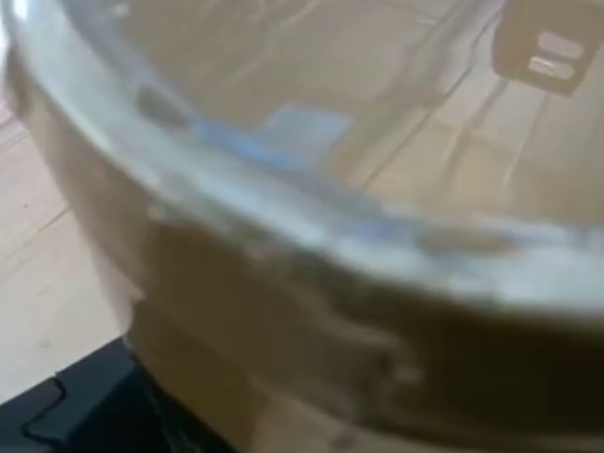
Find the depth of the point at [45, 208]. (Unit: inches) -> Relative to the camera, the point at [45, 208] sits at a depth of 6.3 in.
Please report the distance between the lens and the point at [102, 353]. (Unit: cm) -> The depth of the point at [102, 353] is 8.2 cm.
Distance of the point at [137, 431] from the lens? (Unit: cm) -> In this image, the depth of the point at [137, 431] is roughly 7.4 cm.
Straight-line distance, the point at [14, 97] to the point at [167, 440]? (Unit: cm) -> The estimated distance from the point at [167, 440] to the point at [14, 97] is 15.2 cm.
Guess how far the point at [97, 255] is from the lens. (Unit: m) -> The point at [97, 255] sits 0.153 m from the camera.
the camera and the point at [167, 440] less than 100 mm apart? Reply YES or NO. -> YES
